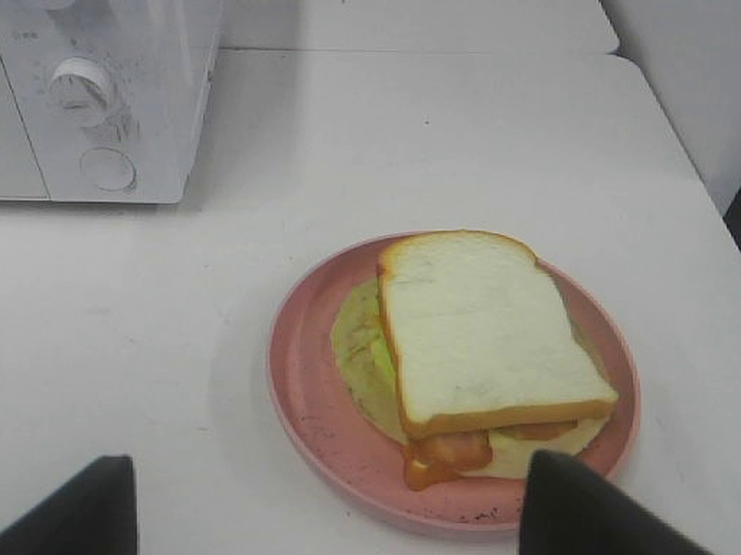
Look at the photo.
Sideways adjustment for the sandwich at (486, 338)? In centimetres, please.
9.2 centimetres to the right
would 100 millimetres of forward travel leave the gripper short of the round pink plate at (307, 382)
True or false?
true
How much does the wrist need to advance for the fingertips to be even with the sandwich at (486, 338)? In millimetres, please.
approximately 261 millimetres
